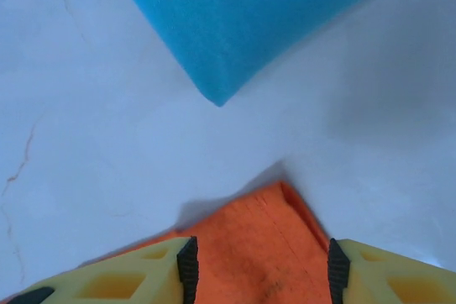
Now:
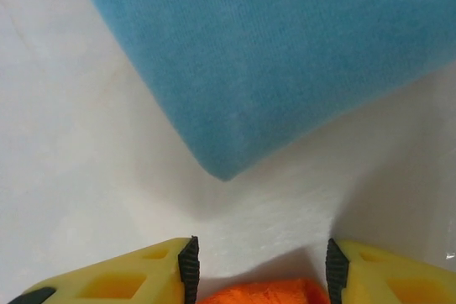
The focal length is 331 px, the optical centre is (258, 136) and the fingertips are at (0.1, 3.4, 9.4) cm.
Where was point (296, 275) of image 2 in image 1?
[276, 177]
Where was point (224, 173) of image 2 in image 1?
[218, 99]
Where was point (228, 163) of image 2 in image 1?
[220, 91]
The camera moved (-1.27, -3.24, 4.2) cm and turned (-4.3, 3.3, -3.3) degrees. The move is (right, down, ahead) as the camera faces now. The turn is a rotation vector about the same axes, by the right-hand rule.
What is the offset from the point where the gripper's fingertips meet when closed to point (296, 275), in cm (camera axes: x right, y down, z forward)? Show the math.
Same point in image 1: (276, 177)
Lens distortion: small
Without the rotation = (276, 177) rotated by (4.3, -3.3, 3.3) degrees = (255, 152)
Disparity in y = 152 - 275 = -123 px
Pixels from centre = 152 - 136 = 16 px
Depth = (focal length * move down - pixels from centre * move ahead) / disparity = (331 * (-3.24) - 16 * 4.2) / (-123) = (-1072.44 - 67.2) / (-123) = -1139.64 / (-123) = 9.3 cm
Right of the camera = (x - centre x) * depth / focal length = (296 - 258) * 9.3 / 331 = 1.1 cm
Down from the camera = (y - centre y) * depth / focal length = (275 - 136) * 9.3 / 331 = 3.9 cm
Offset = (right, down, depth) - fingertips = (1.1, 3.9, 9.3) - (0.1, 3.4, 9.4) = (1.0, 0.5, -0.1) cm
Between the fingers? yes
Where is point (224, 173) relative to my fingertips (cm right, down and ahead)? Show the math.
Same point in image 1: (218, 99)
Lens distortion: small
Without the rotation = (218, 99) rotated by (4.3, -3.3, 3.3) degrees = (201, 70)
Disparity in y = 70 - 173 = -103 px
Pixels from centre = 70 - 136 = -66 px
Depth = (focal length * move down - pixels from centre * move ahead) / disparity = (331 * (-3.24) - (-66) * 4.2) / (-103) = (-1072.44 - (-277.2)) / (-103) = -795.24 / (-103) = 7.7 cm
Right of the camera = (x - centre x) * depth / focal length = (224 - 258) * 7.7 / 331 = -0.8 cm
Down from the camera = (y - centre y) * depth / focal length = (173 - 136) * 7.7 / 331 = 0.9 cm
Offset = (right, down, depth) - fingertips = (-0.8, 0.9, 7.7) - (0.1, 3.4, 9.4) = (-0.9, -2.5, -1.7) cm
Between the fingers? no
